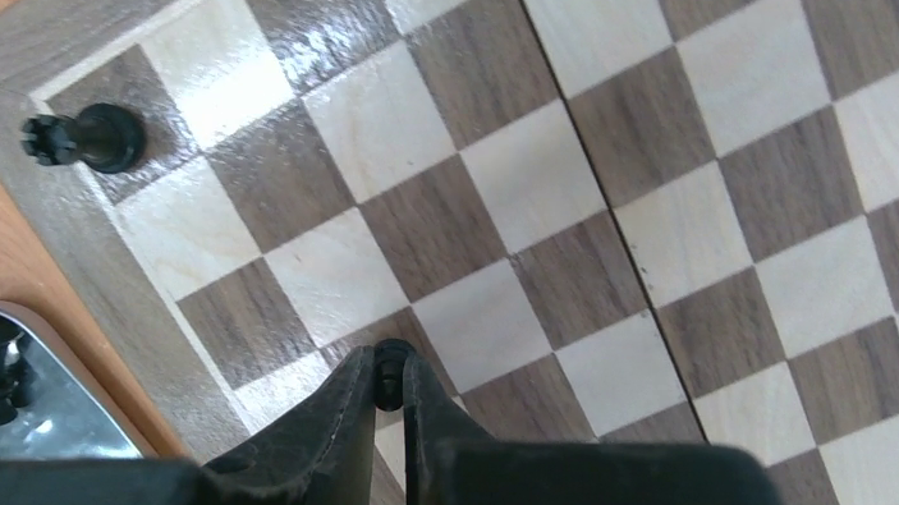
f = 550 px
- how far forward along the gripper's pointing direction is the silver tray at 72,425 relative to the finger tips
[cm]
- About 0.6 cm.
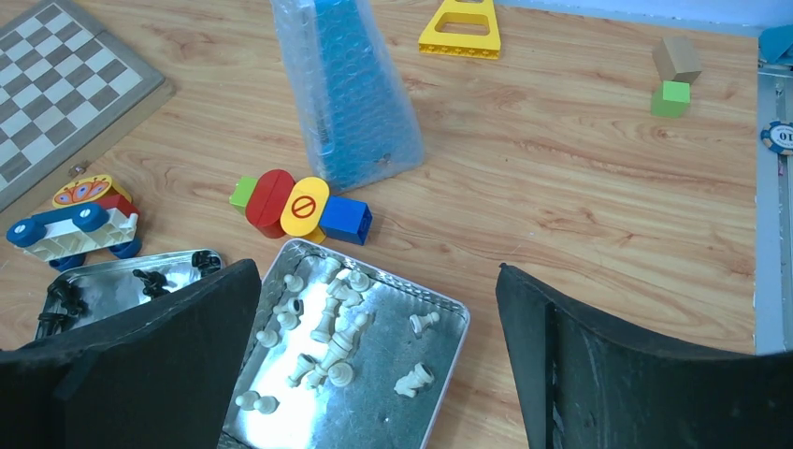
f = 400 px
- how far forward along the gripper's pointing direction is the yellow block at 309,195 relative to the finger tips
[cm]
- About 18.5 cm.
